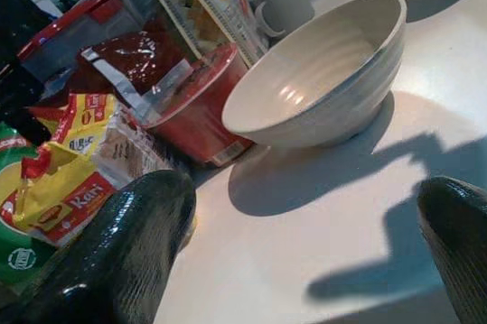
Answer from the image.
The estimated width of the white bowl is 5.1 in.
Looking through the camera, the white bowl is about 13.2 in away.
